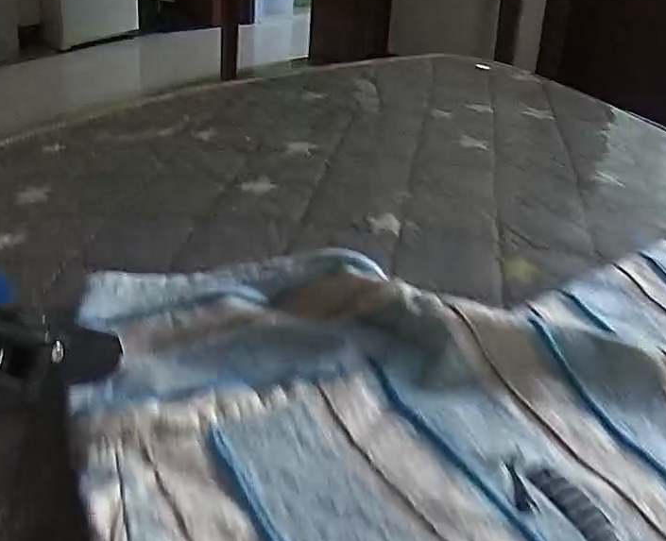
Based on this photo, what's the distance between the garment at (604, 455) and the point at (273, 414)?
12.0 centimeters
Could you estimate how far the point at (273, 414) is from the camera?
24.5 centimeters
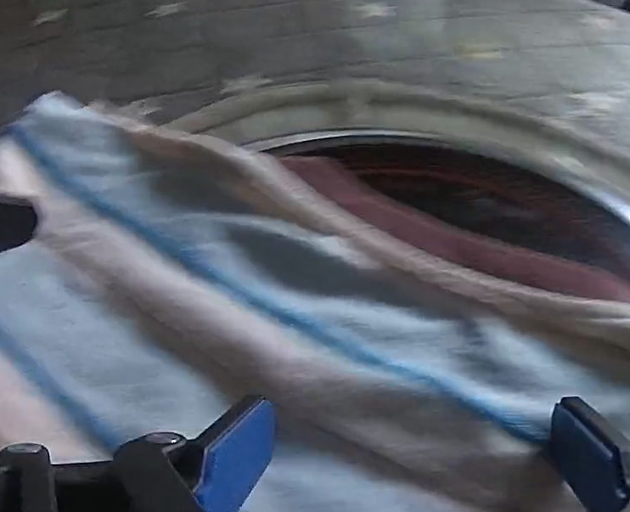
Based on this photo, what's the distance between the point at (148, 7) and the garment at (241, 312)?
29.5 centimeters
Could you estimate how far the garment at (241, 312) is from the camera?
19.1 centimeters
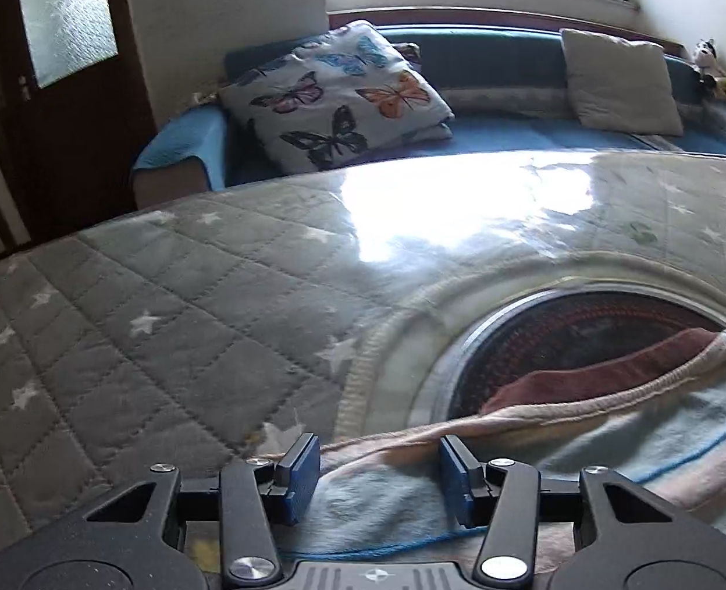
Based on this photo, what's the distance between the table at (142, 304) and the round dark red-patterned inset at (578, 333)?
27.6 centimeters
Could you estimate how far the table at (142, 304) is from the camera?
27.0 centimeters
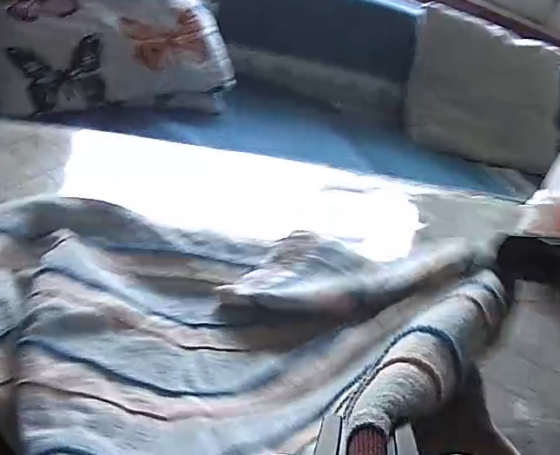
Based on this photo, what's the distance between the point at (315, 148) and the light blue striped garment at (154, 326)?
134.9 centimeters
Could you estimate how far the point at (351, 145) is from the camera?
173.8 centimeters
